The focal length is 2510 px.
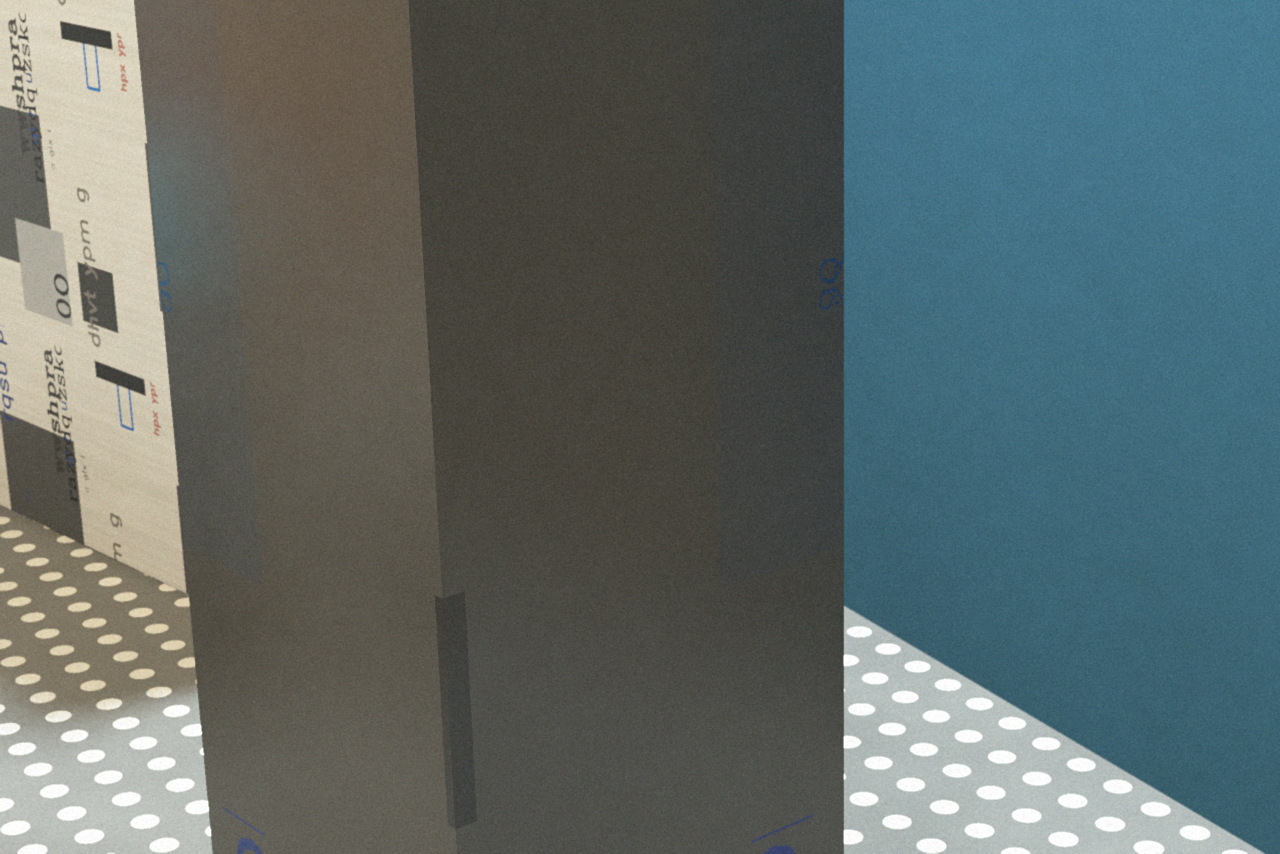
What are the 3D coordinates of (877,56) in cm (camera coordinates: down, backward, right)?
(-11.2, -76.1, 7.2)

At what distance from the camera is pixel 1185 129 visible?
0.645 metres

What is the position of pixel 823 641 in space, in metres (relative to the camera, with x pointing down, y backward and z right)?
(0.032, -0.373, 0.027)

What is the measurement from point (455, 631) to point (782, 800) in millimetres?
73

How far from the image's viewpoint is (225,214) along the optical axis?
0.345m

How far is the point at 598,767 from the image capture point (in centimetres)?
34.9

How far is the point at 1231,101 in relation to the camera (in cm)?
62.8

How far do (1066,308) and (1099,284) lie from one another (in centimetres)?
1.7

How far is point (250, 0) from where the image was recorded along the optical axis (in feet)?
1.073

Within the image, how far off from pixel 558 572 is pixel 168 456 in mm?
235

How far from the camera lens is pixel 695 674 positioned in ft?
1.173

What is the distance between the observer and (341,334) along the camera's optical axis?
32.9 cm

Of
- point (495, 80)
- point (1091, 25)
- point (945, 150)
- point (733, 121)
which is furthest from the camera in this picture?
point (945, 150)

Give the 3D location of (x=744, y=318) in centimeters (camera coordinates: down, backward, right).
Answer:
(-1.5, -34.7, 1.4)

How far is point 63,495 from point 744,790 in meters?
0.271

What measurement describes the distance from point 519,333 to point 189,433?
70 millimetres

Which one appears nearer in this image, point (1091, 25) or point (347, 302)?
point (347, 302)

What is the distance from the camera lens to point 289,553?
35.3 centimetres

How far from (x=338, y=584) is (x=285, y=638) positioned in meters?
0.020

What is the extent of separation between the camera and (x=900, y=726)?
0.489m

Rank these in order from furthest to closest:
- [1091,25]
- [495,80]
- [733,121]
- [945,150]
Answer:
[945,150]
[1091,25]
[733,121]
[495,80]

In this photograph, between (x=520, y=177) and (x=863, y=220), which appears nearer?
(x=520, y=177)
